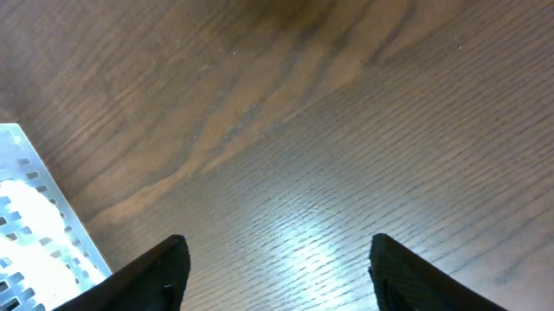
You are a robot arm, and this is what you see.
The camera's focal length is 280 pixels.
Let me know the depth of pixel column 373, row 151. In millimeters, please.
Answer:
196 mm
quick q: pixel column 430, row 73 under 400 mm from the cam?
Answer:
yes
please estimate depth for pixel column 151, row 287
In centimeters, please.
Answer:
7.0 cm
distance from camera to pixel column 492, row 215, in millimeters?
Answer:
190 mm
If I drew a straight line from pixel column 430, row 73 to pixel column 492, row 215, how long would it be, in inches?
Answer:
4.2 in
